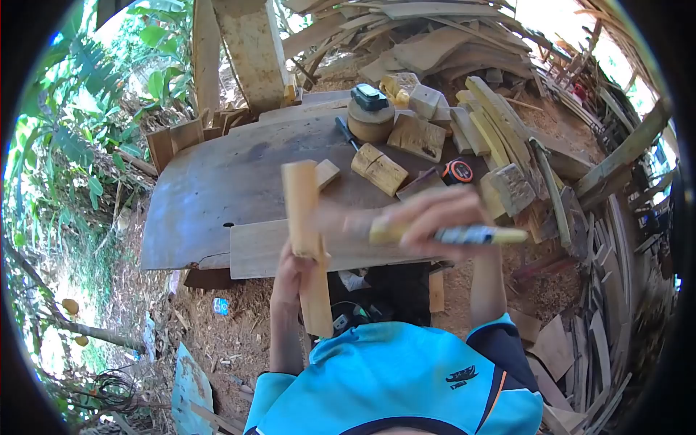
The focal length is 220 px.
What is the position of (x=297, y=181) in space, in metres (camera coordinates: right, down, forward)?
(-0.055, -0.047, 0.253)

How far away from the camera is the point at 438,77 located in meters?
1.543

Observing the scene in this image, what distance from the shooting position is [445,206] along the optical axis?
17.5 centimetres

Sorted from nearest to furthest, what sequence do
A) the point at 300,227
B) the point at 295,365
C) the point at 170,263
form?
the point at 300,227 → the point at 295,365 → the point at 170,263

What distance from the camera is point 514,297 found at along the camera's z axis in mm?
1002

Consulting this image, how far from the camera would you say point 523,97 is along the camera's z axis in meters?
1.638

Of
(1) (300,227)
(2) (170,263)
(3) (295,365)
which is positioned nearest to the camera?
(1) (300,227)

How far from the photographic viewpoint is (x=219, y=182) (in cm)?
45.9

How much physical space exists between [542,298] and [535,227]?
116.4cm

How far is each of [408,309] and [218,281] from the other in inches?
46.33

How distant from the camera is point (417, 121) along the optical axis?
44.8 cm

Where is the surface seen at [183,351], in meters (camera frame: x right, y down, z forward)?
(-1.349, 1.075, 1.249)

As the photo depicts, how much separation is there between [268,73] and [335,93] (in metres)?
0.247

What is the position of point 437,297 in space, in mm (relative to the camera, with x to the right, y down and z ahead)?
(469, 385, 1029)

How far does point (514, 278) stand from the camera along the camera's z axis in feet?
3.389

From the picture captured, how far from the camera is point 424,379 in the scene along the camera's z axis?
0.190 metres

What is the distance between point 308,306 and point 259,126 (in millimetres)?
472

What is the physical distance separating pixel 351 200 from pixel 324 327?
240 mm

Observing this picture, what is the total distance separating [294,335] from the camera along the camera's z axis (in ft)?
1.031

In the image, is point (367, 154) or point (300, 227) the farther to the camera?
point (367, 154)

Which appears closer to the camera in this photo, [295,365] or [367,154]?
[295,365]

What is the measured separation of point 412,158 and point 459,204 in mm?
313

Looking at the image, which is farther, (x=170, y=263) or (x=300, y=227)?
(x=170, y=263)
